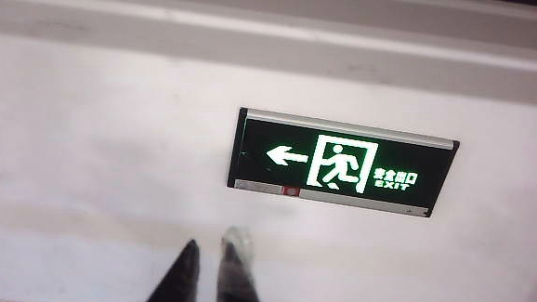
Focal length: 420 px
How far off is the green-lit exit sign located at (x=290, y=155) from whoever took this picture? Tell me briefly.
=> Close to 755 mm.
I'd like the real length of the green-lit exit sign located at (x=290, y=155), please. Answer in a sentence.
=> That's around 384 mm.
